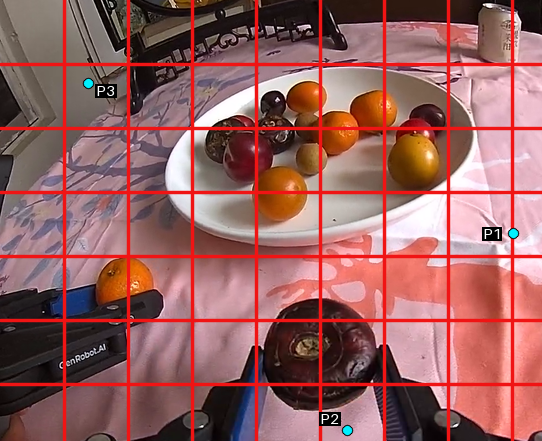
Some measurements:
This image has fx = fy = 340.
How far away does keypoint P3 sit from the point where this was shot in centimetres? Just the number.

130

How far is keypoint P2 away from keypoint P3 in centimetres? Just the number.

163

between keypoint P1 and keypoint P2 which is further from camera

keypoint P1

